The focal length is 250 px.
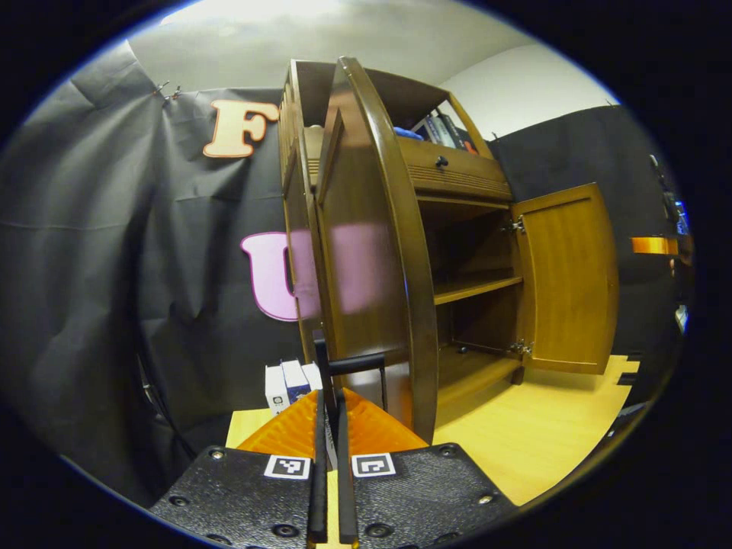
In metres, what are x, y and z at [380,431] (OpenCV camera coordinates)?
(0.009, 0.074, 0.083)

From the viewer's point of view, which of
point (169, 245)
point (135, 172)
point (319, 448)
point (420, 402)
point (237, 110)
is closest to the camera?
point (319, 448)

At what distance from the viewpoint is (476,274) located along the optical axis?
2.320ft

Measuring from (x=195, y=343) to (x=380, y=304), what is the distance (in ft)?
1.935

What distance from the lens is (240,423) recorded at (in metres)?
0.497

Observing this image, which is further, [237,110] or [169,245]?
[237,110]

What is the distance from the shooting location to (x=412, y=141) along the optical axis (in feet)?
1.403

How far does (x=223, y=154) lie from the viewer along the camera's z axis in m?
0.563

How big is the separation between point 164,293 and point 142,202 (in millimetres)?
251

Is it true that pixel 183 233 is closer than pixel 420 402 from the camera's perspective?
No

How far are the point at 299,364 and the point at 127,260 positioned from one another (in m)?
0.428

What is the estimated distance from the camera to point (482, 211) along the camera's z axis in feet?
1.896

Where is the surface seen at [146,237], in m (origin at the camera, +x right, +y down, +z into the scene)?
(-0.489, -0.101, 0.380)

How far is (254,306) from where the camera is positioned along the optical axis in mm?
622

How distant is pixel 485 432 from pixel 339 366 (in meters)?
0.551

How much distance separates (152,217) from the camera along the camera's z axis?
0.398 m

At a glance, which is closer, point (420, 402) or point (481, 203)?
point (420, 402)

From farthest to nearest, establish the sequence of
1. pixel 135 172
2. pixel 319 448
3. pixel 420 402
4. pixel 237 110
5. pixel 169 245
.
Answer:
pixel 237 110
pixel 169 245
pixel 135 172
pixel 420 402
pixel 319 448

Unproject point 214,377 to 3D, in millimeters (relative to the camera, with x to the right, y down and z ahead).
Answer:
(-413, 335, 530)

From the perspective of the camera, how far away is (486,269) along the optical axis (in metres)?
0.671

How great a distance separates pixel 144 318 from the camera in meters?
0.352

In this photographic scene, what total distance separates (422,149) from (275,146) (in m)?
0.501

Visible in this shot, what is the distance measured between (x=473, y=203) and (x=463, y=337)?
1.823ft
